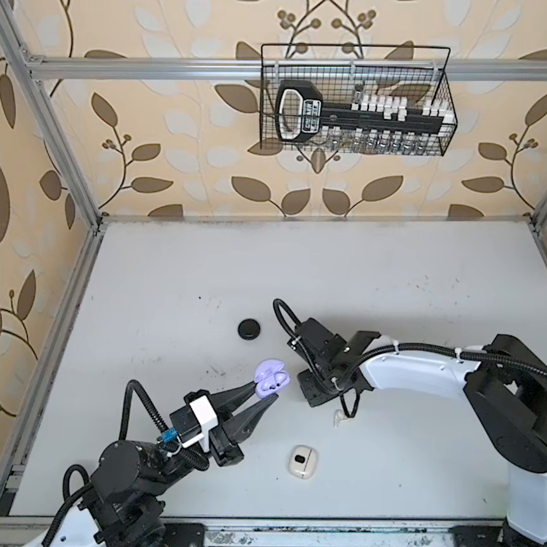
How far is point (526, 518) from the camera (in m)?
0.618
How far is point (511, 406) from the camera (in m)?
0.500
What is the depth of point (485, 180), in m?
1.159
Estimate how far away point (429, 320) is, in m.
1.034
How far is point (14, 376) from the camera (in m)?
0.933
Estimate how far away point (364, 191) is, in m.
1.198
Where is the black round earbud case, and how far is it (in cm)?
(249, 329), 101.0 cm
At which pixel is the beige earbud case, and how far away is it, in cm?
(303, 462), 81.9 cm
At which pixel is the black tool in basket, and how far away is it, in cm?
(301, 114), 85.3 cm
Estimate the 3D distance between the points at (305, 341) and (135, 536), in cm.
34.6
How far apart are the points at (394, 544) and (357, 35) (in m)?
0.904
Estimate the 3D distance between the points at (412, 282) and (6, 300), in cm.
86.0
